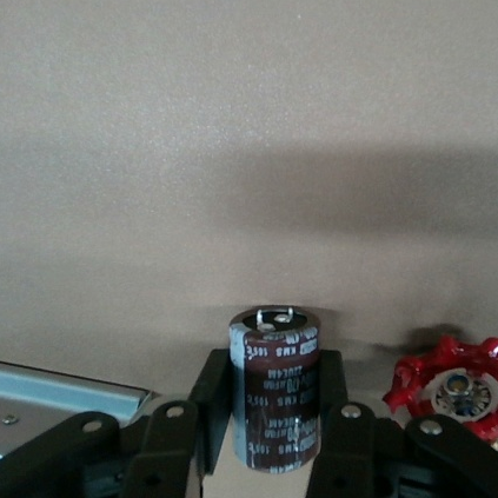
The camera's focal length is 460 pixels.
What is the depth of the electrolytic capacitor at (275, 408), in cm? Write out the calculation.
Physical size ≈ 5.3 cm
Edge pixels: (274, 306), (276, 473)
Apparent size = √((276 - 274)² + (473 - 306)²) = 167 px
Depth = focal length · physical size / apparent size = 460 · 5.3 / 167 = 14.6 cm
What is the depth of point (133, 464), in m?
0.090
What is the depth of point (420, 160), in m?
0.156
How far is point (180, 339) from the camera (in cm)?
17.0
